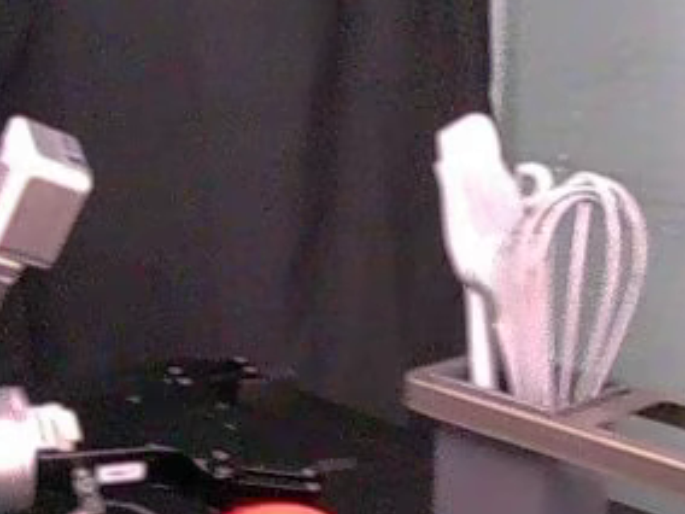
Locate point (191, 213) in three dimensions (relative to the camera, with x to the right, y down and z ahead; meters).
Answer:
(-0.143, -0.039, 0.912)

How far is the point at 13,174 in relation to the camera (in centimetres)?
34.4

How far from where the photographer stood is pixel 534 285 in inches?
14.24

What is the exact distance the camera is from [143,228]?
89.2cm

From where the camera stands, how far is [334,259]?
0.990 meters

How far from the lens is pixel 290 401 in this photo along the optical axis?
0.837 m

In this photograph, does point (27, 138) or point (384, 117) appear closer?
point (27, 138)

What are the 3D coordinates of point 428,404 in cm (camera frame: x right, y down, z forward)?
(3.4, 5.8, 37.1)

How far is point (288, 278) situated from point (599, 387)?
0.638 metres

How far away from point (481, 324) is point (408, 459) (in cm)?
33.7

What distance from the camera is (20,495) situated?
40.3 cm

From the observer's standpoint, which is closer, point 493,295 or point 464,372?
point 493,295

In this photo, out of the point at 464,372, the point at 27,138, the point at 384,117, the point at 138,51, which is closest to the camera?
the point at 27,138

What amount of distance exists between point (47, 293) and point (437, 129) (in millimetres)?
418

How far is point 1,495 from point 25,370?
1.580ft

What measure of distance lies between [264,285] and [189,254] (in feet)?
0.286

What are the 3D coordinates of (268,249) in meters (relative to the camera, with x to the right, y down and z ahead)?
(-0.074, -0.005, 0.958)

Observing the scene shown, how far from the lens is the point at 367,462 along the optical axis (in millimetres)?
696

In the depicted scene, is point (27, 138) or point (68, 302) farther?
point (68, 302)

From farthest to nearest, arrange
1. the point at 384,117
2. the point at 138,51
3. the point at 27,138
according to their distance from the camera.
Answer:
1. the point at 384,117
2. the point at 138,51
3. the point at 27,138

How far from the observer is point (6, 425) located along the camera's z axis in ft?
1.320

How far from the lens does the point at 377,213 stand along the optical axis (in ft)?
3.269

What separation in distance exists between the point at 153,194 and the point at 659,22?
0.482 m
